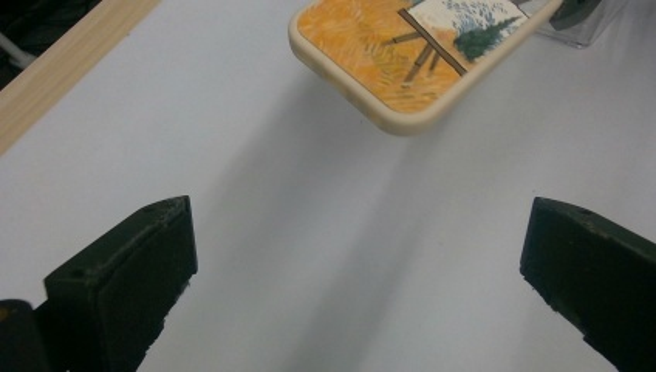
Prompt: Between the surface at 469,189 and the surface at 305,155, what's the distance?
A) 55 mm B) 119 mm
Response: B) 119 mm

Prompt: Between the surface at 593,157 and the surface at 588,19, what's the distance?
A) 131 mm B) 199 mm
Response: A) 131 mm

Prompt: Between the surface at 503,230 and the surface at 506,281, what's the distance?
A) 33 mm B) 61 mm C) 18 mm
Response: A) 33 mm

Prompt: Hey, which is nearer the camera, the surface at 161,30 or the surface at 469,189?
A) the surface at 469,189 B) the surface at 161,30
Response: A) the surface at 469,189

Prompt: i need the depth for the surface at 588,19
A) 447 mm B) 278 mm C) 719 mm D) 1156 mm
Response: B) 278 mm

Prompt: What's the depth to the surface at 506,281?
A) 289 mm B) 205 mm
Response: B) 205 mm

